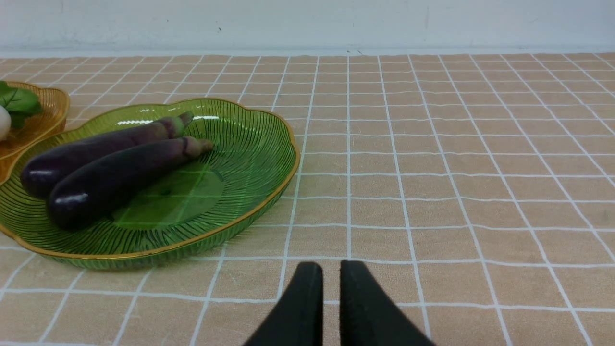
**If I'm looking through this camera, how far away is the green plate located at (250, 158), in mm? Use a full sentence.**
Looking through the camera, the green plate located at (250, 158) is about 433 mm away.

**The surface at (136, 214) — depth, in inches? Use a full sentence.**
From where the picture was taken, the surface at (136, 214) is about 14.6 in away.

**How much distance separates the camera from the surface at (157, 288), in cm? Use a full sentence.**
The distance from the camera to the surface at (157, 288) is 30.0 cm.

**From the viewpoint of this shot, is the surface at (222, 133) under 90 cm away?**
Yep

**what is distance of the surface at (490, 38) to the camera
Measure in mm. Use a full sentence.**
Looking through the camera, the surface at (490, 38) is about 691 mm away.

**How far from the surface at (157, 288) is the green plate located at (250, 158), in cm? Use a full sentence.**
The distance of the green plate located at (250, 158) from the surface at (157, 288) is about 17.0 cm.

